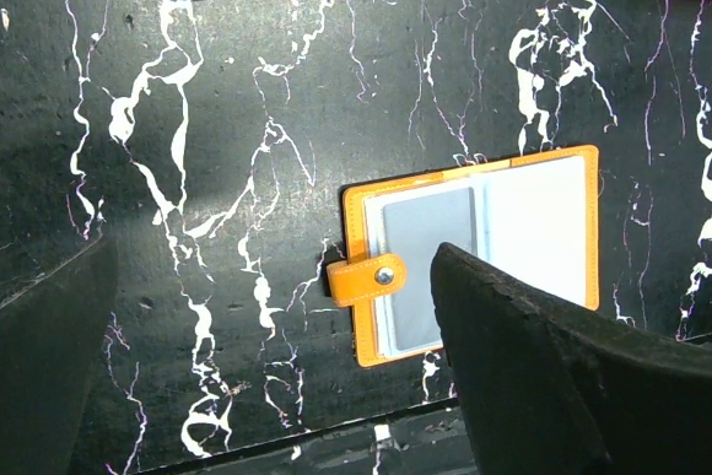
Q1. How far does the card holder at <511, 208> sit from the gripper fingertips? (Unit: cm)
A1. About 20.1 centimetres straight-line.

